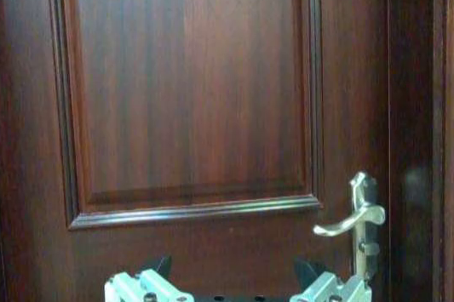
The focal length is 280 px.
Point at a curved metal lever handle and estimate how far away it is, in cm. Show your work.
Pixel: (373, 213)
Endpoints: (314, 229), (384, 211)
Size in pixels = sqrt((384 - 314)**2 + (229 - 211)**2) = 72 px
Actual size ~ 11.2 cm
Depth = focal length * actual size / size in pixels = 280 * 11.2 / 72 = 43.6 cm
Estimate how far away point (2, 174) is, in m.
0.460
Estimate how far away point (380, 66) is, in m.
0.467
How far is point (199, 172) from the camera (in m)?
0.473
